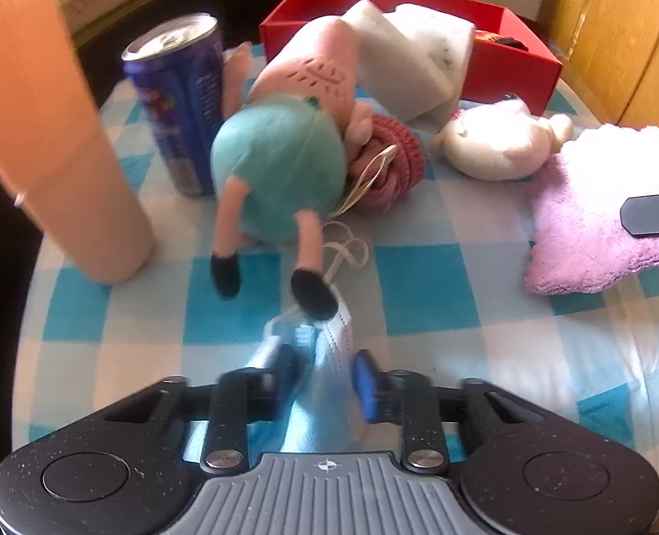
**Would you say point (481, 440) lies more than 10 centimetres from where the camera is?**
No

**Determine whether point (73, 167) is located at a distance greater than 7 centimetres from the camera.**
Yes

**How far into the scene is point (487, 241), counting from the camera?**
Roughly 20.7 centimetres

